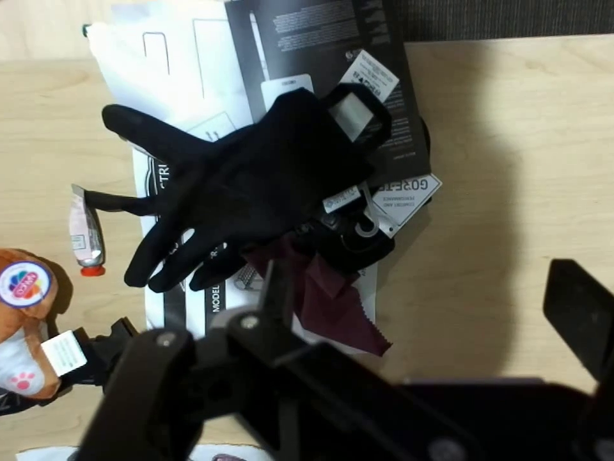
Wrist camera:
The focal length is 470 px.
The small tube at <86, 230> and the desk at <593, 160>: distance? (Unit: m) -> About 0.430 m apart.
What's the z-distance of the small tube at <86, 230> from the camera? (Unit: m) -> Maybe 0.409 m.
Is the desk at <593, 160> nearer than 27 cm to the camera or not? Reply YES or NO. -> NO.
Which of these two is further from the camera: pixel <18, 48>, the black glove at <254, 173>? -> Pixel <18, 48> sits farther back.
